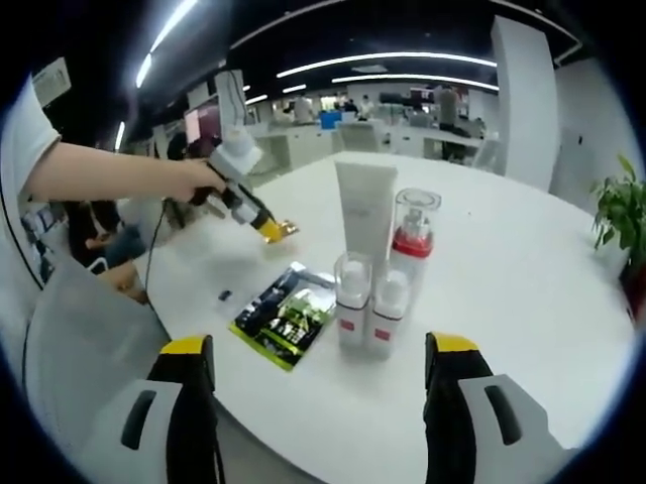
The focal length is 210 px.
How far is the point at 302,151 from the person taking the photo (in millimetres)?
2815

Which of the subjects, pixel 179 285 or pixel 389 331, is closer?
pixel 389 331

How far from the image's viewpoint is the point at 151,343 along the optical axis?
238mm

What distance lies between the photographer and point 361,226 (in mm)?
210

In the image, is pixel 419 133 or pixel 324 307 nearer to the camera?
pixel 324 307

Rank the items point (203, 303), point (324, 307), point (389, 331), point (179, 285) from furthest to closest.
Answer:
point (179, 285) > point (203, 303) > point (324, 307) > point (389, 331)

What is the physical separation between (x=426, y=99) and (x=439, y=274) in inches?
201.21

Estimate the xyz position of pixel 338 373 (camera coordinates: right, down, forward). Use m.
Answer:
(0.021, 0.145, 0.205)

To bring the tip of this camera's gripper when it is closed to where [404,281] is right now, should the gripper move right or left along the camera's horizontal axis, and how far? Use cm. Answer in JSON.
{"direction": "right", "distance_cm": 5.6}

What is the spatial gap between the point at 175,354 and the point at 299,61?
213.36 inches

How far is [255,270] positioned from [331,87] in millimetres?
5382

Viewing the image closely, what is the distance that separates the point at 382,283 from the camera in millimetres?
165

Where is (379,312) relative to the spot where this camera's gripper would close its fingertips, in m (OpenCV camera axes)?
(0.040, 0.004, 0.045)

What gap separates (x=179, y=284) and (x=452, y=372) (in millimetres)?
445

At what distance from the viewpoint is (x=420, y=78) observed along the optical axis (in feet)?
10.864

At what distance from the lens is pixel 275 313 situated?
0.284 meters

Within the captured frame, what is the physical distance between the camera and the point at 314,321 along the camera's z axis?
26.7 centimetres

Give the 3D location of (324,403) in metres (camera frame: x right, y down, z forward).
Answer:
(0.005, 0.167, 0.176)

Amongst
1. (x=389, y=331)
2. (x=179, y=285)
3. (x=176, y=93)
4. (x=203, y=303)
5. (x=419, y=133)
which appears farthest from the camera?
(x=419, y=133)

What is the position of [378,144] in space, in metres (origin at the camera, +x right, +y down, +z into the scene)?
(0.559, -0.944, 1.848)

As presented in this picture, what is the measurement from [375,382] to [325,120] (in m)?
2.988

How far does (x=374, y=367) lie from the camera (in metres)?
0.205

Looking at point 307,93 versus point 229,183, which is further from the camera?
point 307,93

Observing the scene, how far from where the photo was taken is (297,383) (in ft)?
0.650

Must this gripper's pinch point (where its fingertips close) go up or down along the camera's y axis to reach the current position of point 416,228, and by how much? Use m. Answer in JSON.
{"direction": "up", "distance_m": 0.068}

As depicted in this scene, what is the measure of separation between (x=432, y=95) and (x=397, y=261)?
17.223 feet

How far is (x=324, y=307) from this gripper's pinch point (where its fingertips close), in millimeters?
162
